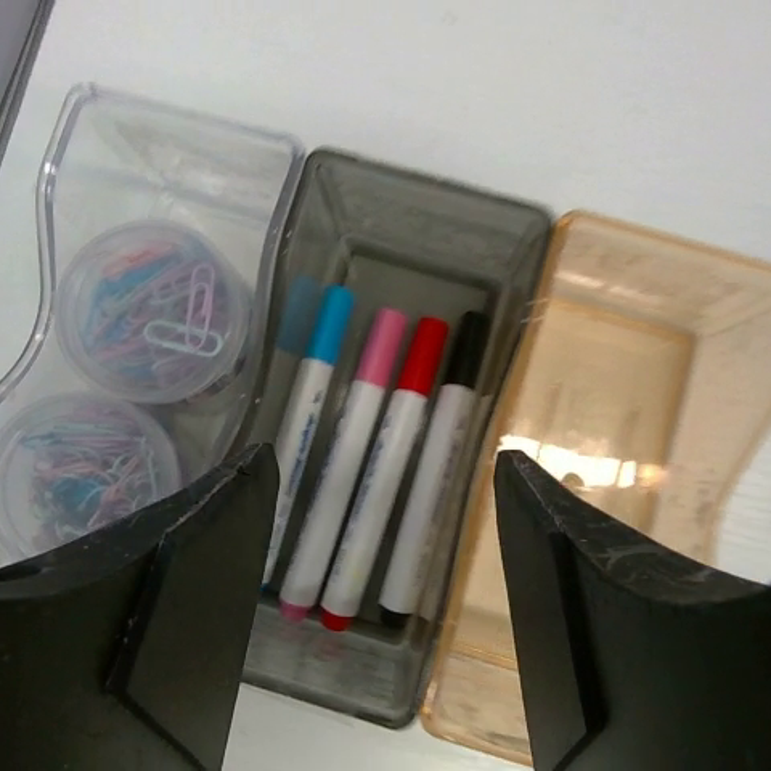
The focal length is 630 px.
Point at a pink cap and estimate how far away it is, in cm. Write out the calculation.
Position in the image: (391, 322)
Opposite edges: (371, 382), (393, 308)
Size in the image = √((393 - 371)² + (382 - 308)²) = 77 px
Physical size ≈ 3.0 cm
Depth = focal length · physical size / size in the image = 630 · 3.0 / 77 = 24.5 cm
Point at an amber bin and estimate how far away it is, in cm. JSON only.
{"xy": [651, 381], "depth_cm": 25.2}
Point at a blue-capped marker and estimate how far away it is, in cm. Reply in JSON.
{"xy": [297, 426], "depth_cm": 23.9}
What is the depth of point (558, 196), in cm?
26.3
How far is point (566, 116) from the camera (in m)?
0.267
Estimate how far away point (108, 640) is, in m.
0.070
